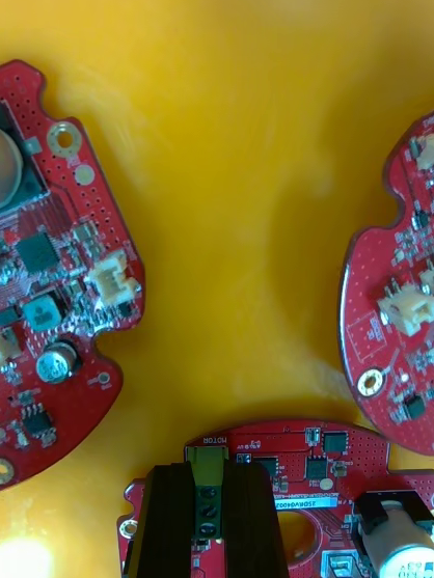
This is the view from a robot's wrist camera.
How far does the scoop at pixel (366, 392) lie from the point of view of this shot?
No scoop in this image
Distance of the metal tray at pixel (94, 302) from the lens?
Can't see any metal tray
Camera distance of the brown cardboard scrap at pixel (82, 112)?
Brown cardboard scrap not visible
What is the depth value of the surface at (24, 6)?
Approximately 6.8 centimetres
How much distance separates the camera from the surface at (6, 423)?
Approximately 8.2 centimetres
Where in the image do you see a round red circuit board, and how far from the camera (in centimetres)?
(313, 461), 11.0 centimetres
